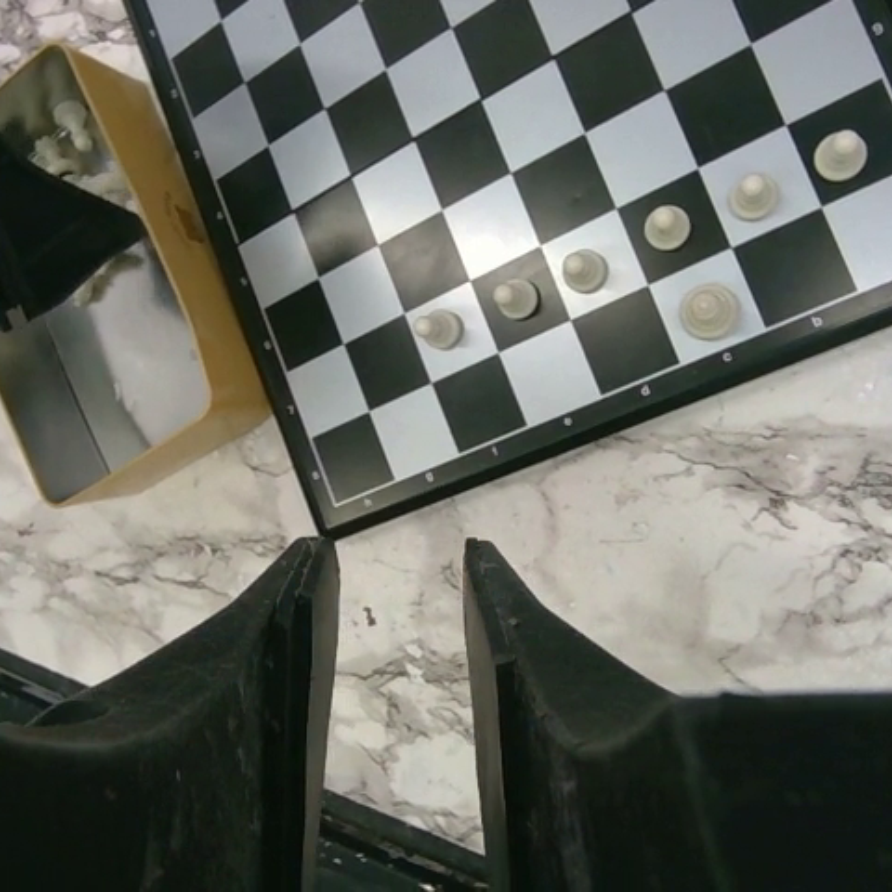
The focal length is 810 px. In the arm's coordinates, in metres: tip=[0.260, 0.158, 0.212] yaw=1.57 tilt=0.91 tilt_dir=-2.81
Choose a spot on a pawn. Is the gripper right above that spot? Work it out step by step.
Pawn: at (435, 326)
Going straight down, the gripper lands at: (604, 481)
Gap right in the image ≈ -0.060 m
Gap up in the image ≈ 0.063 m
Image right, in the arm's axes = (cos(yaw), sin(yaw)) = (cos(1.57), sin(1.57)) = (0.001, 1.000)
Image up, in the arm's axes = (-sin(yaw), cos(yaw)) = (-1.000, 0.001)
Move = gap right × image right + gap up × image up = -0.060 × (0.001, 1.000) + 0.063 × (-1.000, 0.001) = (-0.063, -0.060) m
New position = tip + move = (0.260, 0.158) + (-0.063, -0.060) = (0.197, 0.098) m
Distance to move = √((-0.063)² + (-0.060)²) = 0.087 m
Lined up (within 0.02 m)? 0.087 ≥ 0.02, so no
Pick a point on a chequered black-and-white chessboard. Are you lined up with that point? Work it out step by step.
Chequered black-and-white chessboard: at (430, 140)
Going straight down, the gripper lands at: (604, 481)
Gap right in the image ≈ -0.066 m
Gap up in the image ≈ 0.140 m
Image right, in the arm's axes = (cos(yaw), sin(yaw)) = (cos(1.57), sin(1.57)) = (0.001, 1.000)
Image up, in the arm's axes = (-sin(yaw), cos(yaw)) = (-1.000, 0.001)
Move = gap right × image right + gap up × image up = -0.066 × (0.001, 1.000) + 0.140 × (-1.000, 0.001) = (-0.140, -0.066) m
New position = tip + move = (0.260, 0.158) + (-0.140, -0.066) = (0.120, 0.092) m
Distance to move = √((-0.140)² + (-0.066)²) = 0.155 m
Lined up (within 0.02 m)? 0.155 ≥ 0.02, so no
